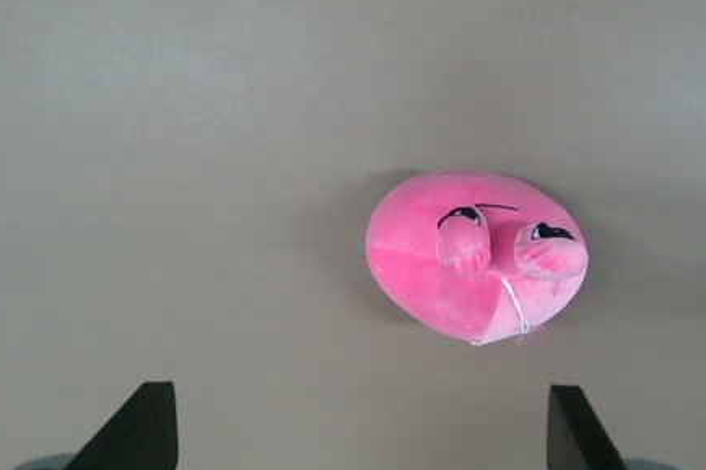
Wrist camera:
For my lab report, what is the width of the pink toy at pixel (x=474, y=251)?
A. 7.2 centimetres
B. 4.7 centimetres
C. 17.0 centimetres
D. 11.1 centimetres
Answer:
C
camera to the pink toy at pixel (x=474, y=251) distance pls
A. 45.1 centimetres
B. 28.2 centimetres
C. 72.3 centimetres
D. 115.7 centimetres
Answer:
A
